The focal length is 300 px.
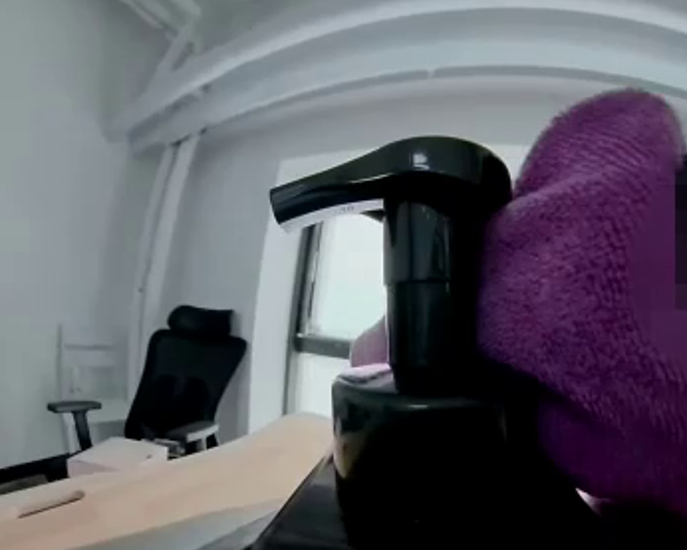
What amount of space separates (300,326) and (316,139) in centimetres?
93.3

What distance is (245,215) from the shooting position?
1.59 m

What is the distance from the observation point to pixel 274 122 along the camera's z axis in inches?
64.39

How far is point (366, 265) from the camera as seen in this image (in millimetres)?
1575

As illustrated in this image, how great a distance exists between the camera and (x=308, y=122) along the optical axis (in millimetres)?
1520

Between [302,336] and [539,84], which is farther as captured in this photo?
[302,336]

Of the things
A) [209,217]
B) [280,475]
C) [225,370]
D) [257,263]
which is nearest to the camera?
[280,475]

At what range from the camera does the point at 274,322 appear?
5.012ft

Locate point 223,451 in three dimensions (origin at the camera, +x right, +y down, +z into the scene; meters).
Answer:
(-0.259, 0.338, 0.541)

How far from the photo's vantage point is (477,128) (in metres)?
1.11

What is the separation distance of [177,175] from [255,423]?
1.39 m

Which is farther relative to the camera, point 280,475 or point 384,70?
point 384,70

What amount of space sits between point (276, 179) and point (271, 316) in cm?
66.7

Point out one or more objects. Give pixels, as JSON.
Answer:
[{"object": "dark soap dispenser", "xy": [421, 457]}]

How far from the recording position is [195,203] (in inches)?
72.09

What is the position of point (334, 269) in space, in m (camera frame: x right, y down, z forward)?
(-0.048, -0.033, 1.664)

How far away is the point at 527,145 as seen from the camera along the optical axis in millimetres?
1006

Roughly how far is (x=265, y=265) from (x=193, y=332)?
0.47 meters
